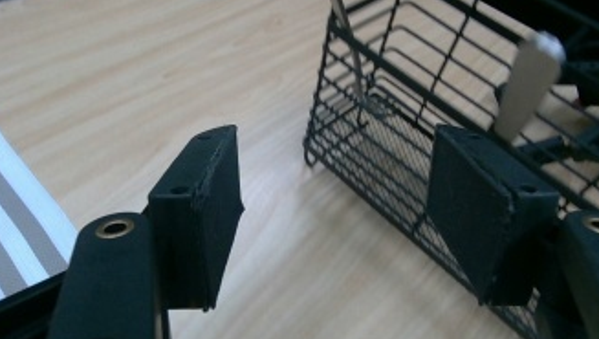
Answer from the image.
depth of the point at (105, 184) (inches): 11.2
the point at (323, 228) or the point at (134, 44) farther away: point at (134, 44)
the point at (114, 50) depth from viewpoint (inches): 14.5
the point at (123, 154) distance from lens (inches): 11.9
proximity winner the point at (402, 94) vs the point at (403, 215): point at (403, 215)
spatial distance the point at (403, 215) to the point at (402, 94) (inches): 5.5
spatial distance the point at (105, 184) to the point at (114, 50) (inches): 5.9
